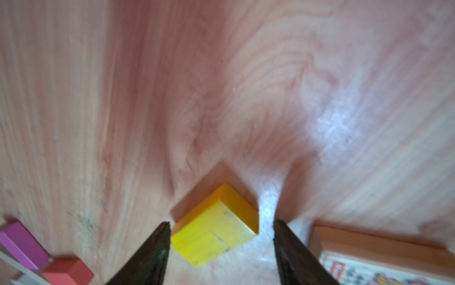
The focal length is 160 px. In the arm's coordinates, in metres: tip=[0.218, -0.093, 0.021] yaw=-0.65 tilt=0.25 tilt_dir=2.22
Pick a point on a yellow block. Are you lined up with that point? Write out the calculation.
Yellow block: pixel (214, 236)
Going straight down, the gripper lands at: (224, 230)
Gap right in the image ≈ -0.005 m
Gap up in the image ≈ -0.003 m
Image right, in the arm's axes = (cos(yaw), sin(yaw)) = (cos(-0.65), sin(-0.65)) = (0.796, -0.605)
Image up, in the arm's axes = (-sin(yaw), cos(yaw)) = (0.605, 0.796)
Move = gap right × image right + gap up × image up = -0.005 × (0.796, -0.605) + (-0.003) × (0.605, 0.796) = (-0.006, 0.001) m
Goal = tip + move = (0.218, -0.093) + (-0.006, 0.001) = (0.212, -0.092) m
Distance to move = √((-0.006)² + 0.001²) = 0.006 m
Lined up (within 0.02 m)? 0.006 < 0.02, so yes
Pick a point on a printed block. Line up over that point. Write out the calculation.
Printed block: pixel (369, 261)
Going straight down, the gripper lands at: (224, 230)
Gap right in the image ≈ 0.072 m
Gap up in the image ≈ 0.004 m
Image right, in the arm's axes = (cos(yaw), sin(yaw)) = (cos(-0.65), sin(-0.65)) = (0.796, -0.605)
Image up, in the arm's axes = (-sin(yaw), cos(yaw)) = (0.605, 0.796)
Move = gap right × image right + gap up × image up = 0.072 × (0.796, -0.605) + 0.004 × (0.605, 0.796) = (0.060, -0.040) m
Goal = tip + move = (0.218, -0.093) + (0.060, -0.040) = (0.278, -0.133) m
Distance to move = √(0.060² + (-0.040)²) = 0.072 m
Lined up before the move (within 0.02 m)? 0.072 ≥ 0.02, so no
